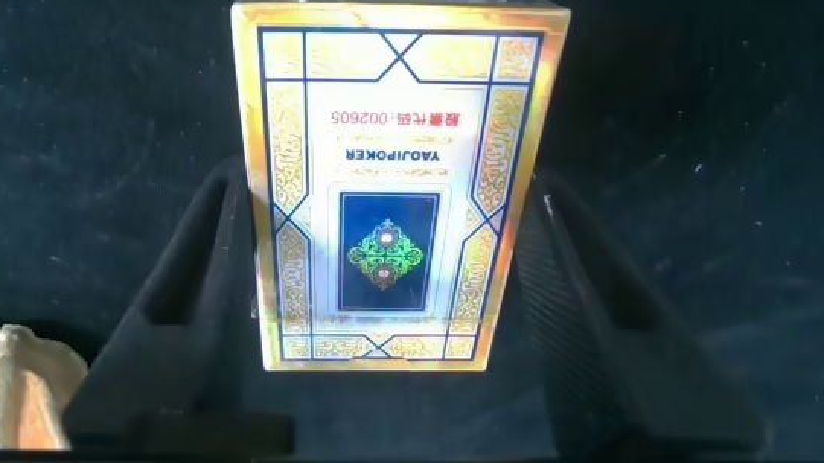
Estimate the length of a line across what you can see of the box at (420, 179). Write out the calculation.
Actual span ~ 6.5 cm
Endpoints: (249, 179), (529, 179)
Span in pixels = 529 - 249 = 280 px
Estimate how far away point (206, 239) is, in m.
0.105
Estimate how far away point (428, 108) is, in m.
0.105
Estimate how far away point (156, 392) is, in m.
0.075
